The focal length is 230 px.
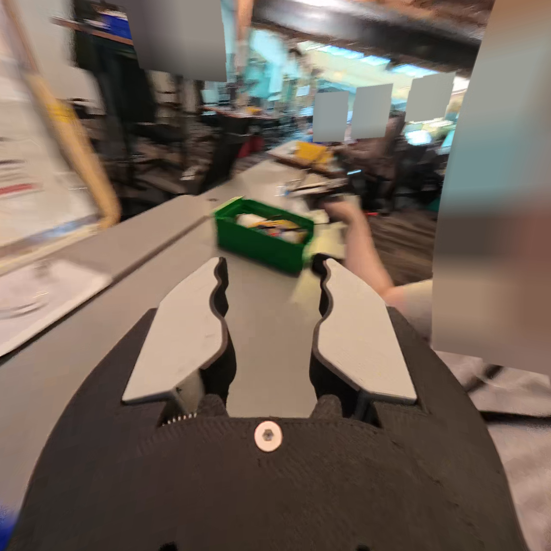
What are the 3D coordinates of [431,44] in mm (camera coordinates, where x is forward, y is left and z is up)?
(4564, -3073, 4563)

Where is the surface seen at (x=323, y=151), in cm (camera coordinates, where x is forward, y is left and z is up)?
(198.0, -40.9, 106.3)

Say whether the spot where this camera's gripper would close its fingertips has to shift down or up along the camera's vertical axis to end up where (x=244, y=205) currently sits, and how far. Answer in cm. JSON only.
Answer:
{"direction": "up", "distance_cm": 23.8}

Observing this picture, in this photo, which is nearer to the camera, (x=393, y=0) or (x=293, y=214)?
(x=293, y=214)

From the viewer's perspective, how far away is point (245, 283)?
596 mm

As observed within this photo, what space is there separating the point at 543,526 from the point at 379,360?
11.74 inches

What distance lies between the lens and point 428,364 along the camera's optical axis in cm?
7.0

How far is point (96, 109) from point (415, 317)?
9.231ft

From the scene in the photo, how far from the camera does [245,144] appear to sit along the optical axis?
442.1 cm

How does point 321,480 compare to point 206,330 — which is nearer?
point 321,480

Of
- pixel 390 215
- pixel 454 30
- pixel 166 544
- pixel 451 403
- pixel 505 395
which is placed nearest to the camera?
pixel 166 544

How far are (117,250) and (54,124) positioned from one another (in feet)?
0.951

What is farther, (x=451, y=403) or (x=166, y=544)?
(x=451, y=403)

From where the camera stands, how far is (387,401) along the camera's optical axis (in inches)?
2.39

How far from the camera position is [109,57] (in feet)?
6.071

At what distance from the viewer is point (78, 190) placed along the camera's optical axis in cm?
39.2

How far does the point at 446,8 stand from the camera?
413.6 centimetres

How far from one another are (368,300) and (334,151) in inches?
63.82

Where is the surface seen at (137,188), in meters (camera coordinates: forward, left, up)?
(2.473, 1.472, 0.935)

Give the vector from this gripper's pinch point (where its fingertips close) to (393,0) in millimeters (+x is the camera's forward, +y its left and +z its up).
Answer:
(3963, -2094, 4878)

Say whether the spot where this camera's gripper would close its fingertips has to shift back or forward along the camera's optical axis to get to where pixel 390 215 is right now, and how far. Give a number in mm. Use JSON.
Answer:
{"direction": "forward", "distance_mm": 3577}

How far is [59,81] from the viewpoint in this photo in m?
3.228

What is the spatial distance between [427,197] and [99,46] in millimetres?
4870

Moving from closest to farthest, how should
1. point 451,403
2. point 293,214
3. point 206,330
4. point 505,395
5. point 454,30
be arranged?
point 451,403 → point 206,330 → point 505,395 → point 293,214 → point 454,30

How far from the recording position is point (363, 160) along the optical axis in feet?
6.461

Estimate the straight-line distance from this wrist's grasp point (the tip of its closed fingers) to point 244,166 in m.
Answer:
4.467

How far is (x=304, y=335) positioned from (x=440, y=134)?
5.669 metres
